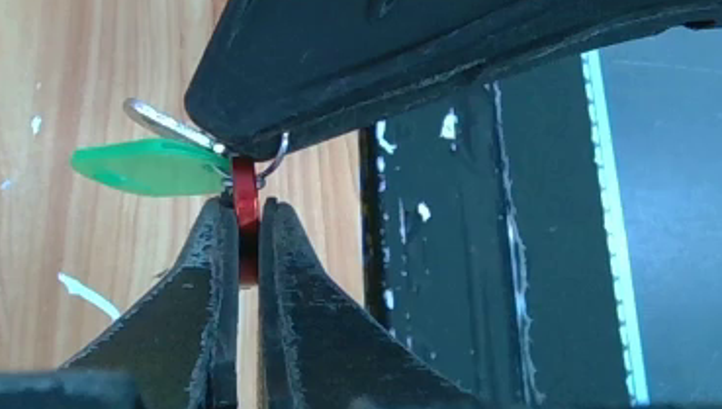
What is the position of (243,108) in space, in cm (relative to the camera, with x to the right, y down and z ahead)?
(-1.9, -1.6, 13.8)

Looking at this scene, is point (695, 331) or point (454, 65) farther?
point (695, 331)

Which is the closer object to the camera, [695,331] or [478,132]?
[478,132]

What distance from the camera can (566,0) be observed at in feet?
0.383

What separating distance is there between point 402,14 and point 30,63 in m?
0.233

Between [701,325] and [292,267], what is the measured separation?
365 millimetres

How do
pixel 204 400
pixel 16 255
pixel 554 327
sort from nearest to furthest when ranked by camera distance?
1. pixel 204 400
2. pixel 16 255
3. pixel 554 327

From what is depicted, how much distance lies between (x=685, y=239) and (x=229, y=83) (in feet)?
1.163

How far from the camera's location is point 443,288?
0.376 m

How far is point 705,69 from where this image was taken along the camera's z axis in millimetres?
476

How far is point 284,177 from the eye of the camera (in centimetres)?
35.5

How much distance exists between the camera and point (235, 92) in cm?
13.8

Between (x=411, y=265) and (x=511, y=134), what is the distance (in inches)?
3.35

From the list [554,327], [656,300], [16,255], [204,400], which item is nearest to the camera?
[204,400]

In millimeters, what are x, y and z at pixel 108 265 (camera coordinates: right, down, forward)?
(-95, 23, 315)

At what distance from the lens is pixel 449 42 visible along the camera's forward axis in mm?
125

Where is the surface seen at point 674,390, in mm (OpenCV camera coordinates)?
(141, 84, 416)

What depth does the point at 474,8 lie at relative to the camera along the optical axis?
0.126 metres

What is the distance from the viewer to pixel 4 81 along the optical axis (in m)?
0.310

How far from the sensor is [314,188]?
360 mm

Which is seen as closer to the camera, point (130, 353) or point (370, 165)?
point (130, 353)

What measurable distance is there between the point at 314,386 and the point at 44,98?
274 millimetres

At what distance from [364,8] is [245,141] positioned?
0.097ft
